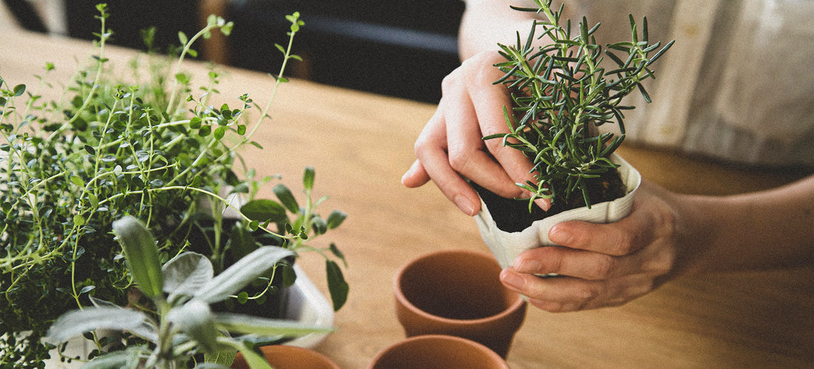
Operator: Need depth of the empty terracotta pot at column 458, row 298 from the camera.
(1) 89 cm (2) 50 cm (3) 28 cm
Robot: 2
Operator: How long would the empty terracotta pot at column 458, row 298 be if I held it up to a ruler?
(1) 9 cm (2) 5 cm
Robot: 1
